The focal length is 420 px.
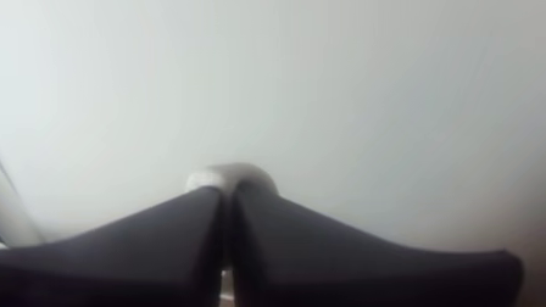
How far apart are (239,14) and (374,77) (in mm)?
178

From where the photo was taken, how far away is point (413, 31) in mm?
420

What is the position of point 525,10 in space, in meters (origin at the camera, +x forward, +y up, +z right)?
(0.361, 0.135, 0.269)

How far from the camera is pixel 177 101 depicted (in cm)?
60.7

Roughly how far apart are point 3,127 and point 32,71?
0.290m

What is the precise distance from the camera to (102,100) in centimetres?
67.2

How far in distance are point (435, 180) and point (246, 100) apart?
27.9 cm

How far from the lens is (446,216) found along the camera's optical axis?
0.565 metres

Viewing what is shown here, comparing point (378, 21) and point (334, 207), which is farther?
point (334, 207)

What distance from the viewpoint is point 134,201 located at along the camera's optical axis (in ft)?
2.694

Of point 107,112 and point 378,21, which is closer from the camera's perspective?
point 378,21

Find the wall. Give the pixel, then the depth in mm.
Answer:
[375,21], 428 mm

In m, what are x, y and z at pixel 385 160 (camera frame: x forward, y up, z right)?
(0.540, -0.012, 0.148)

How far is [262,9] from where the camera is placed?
465 mm

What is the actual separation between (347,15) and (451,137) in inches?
7.82

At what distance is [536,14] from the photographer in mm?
358

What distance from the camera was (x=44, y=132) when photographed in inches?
31.98

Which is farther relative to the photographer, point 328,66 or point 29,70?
point 29,70
